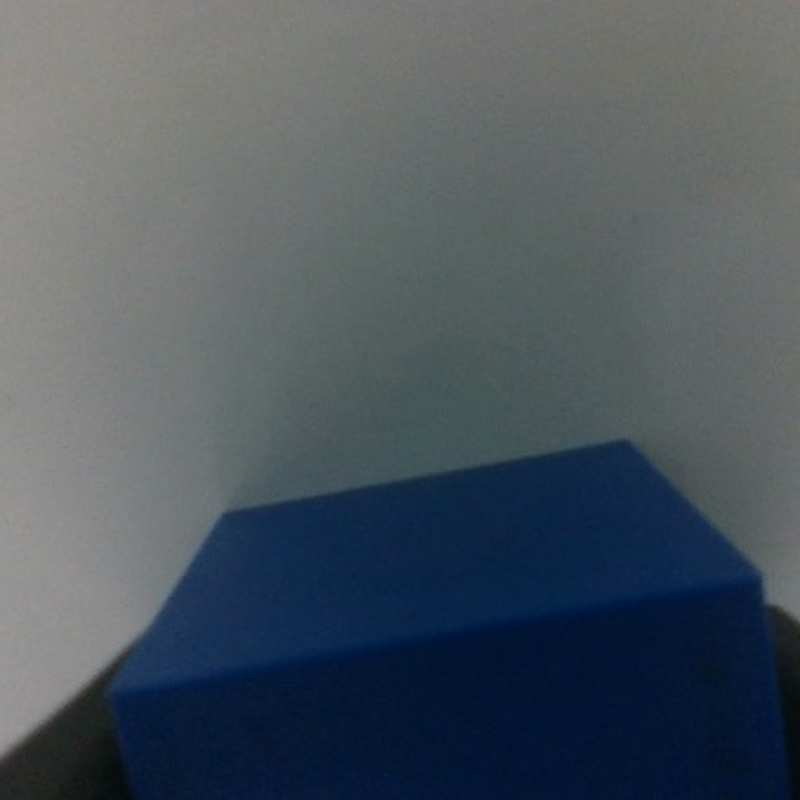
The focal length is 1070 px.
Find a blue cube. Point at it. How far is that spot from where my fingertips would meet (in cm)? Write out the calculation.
Where the fingertips would meet: pixel (474, 687), depth: about 11.9 cm
Blue cube: pixel (447, 664), depth: about 9.1 cm
Ahead = object depth - fingertip depth = 9.1 - 11.9 = -2.8 cm
Right of the fingertips: about -0.3 cm
Down from the fingertips: about -0.9 cm
Distance = sqrt(ahead^2 + right^2 + down^2) = sqrt((-2.8)^2 + (-0.3)^2 + (-0.9)^2) = 3.0 cm
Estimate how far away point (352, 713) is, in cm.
9.2
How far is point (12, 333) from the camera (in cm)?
13.7
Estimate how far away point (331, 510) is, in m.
0.13
